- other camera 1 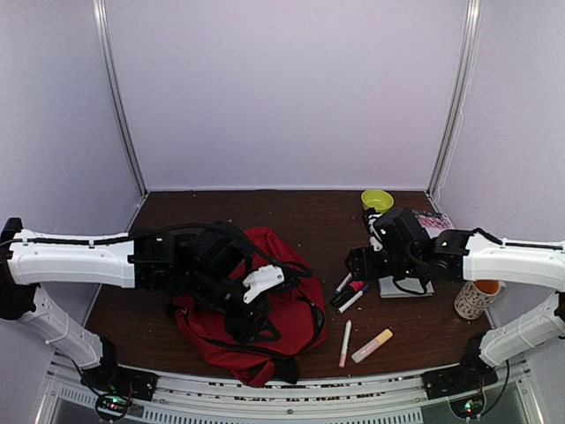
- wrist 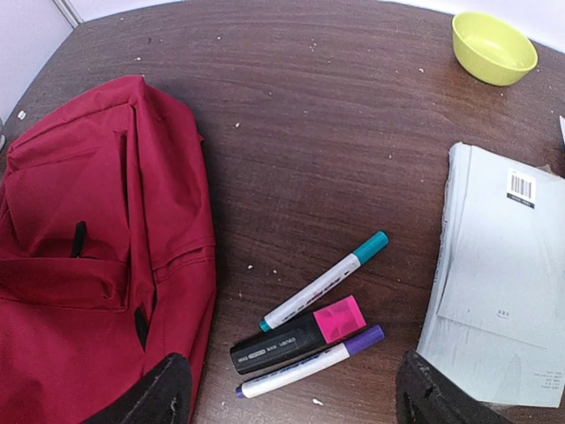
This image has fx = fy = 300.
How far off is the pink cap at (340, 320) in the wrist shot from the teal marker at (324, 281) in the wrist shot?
About 3.3 centimetres, straight-line.
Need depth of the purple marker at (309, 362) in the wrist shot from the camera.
I'd estimate 20.4 centimetres.
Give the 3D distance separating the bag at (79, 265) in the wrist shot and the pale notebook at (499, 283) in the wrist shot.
Just about 35.1 centimetres.
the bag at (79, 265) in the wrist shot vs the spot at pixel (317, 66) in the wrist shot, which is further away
the spot at pixel (317, 66) in the wrist shot
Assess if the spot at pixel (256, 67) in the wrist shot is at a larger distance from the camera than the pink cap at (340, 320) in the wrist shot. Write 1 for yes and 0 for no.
1
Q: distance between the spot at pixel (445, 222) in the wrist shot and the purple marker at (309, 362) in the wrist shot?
I get 15.5 centimetres.
